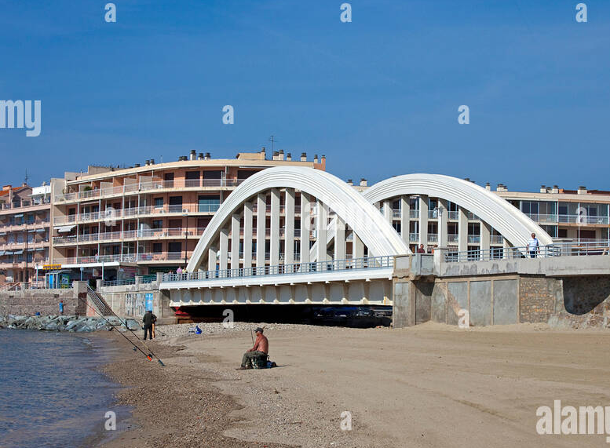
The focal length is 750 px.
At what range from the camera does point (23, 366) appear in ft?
116

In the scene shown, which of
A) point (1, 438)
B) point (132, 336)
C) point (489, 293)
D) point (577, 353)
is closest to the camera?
point (1, 438)

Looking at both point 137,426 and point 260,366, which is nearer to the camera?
point 137,426

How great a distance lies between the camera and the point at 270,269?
54.7 metres

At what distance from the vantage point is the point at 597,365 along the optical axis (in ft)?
57.3

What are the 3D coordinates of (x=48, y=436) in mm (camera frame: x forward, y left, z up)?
(16140, 5463, -4545)

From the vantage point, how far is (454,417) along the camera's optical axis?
12.3 metres

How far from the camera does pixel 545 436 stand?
33.8ft

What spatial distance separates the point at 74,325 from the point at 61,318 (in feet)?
25.7

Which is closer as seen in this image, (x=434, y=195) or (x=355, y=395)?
(x=355, y=395)

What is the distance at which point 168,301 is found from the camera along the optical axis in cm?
6958

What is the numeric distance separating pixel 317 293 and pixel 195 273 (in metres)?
22.4

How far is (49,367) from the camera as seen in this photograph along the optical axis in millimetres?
34375

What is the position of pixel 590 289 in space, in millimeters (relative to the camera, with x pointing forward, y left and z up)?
(26999, -10532, -2397)

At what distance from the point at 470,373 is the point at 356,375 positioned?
3.32 m

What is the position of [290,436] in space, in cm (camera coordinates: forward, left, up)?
(1302, 26, -373)

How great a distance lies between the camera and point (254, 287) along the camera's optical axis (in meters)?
53.6

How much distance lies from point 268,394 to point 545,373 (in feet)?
22.0

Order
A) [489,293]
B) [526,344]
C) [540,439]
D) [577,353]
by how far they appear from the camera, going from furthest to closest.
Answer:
[489,293]
[526,344]
[577,353]
[540,439]

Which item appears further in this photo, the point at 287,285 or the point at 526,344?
the point at 287,285

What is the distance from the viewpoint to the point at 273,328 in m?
43.1

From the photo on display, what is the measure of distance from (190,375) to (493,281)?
1305 centimetres

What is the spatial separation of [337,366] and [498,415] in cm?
1026
